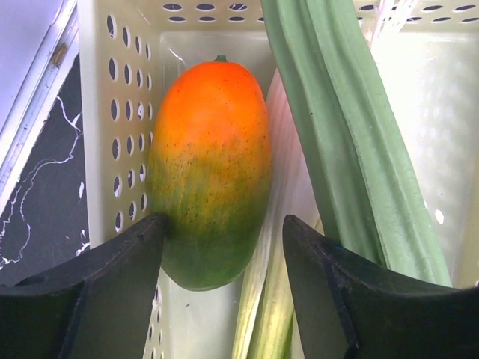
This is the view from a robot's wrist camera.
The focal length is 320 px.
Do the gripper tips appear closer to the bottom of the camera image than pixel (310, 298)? No.
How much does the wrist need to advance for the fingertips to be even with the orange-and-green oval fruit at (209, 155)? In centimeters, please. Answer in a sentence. To be level with the orange-and-green oval fruit at (209, 155), the gripper must still advance 1.4 centimeters.
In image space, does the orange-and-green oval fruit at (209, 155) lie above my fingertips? Yes.
